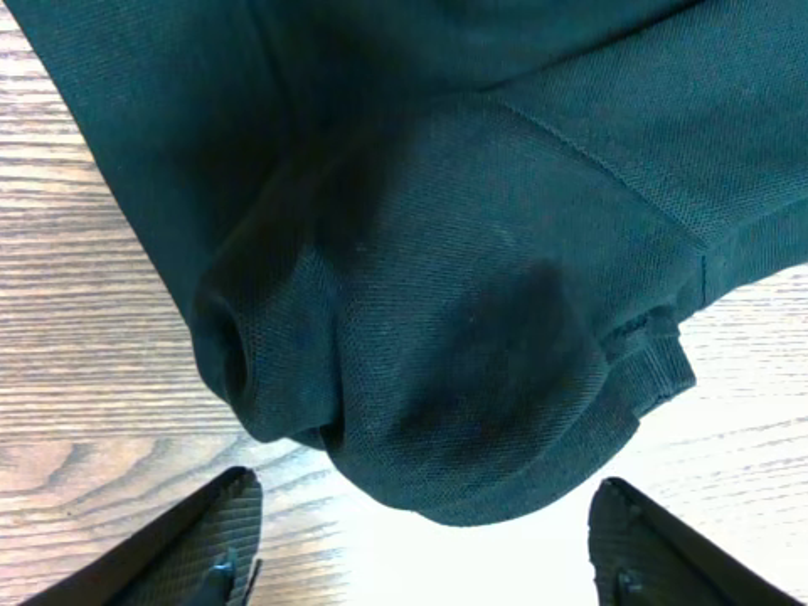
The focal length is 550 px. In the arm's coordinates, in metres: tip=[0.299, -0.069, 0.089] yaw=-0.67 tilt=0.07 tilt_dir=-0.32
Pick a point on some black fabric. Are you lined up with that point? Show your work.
Black fabric: pixel (335, 125)
Spot straight below the gripper: (413, 363)
Gap right in the image ≈ -0.021 m
Gap up in the image ≈ 0.050 m
Image right, in the arm's axes = (cos(yaw), sin(yaw)) = (cos(-0.67), sin(-0.67)) = (0.784, -0.621)
Image up, in the arm's axes = (-sin(yaw), cos(yaw)) = (0.621, 0.784)
Move = gap right × image right + gap up × image up = -0.021 × (0.784, -0.621) + 0.050 × (0.621, 0.784) = (0.015, 0.052) m
New position = tip + move = (0.299, -0.069) + (0.015, 0.052) = (0.314, -0.017) m
Length of the move = √(0.015² + 0.052²) = 0.054 m
Lined up (within 0.02 m)? 0.054 ≥ 0.02, so no
